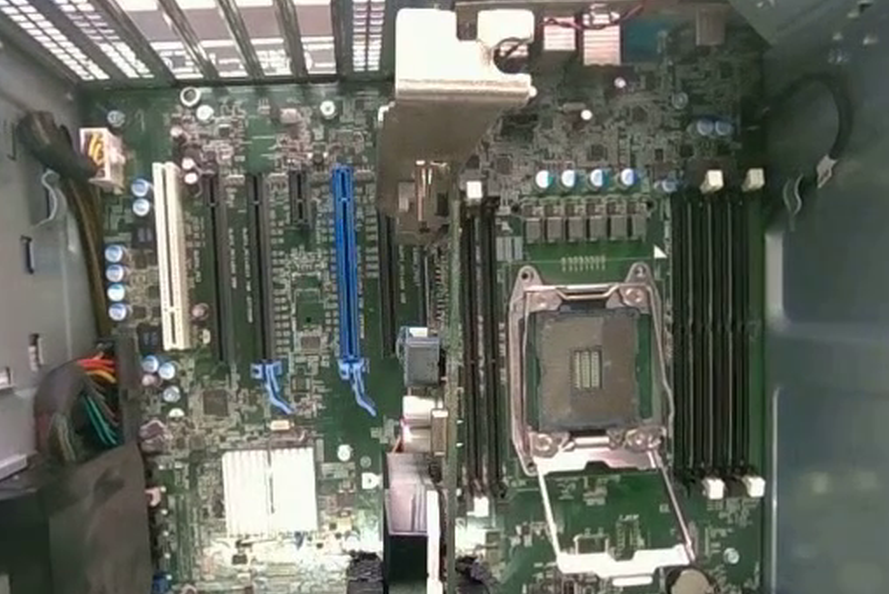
Is the CPU socket more than 200 millimetres in width? Answer: No.
How far is the motherboard located at (266,288) away from the CPU socket located at (588,384)? Answer: 164 millimetres.
What's the z-distance of the CPU socket from the camera? Answer: 340 millimetres.
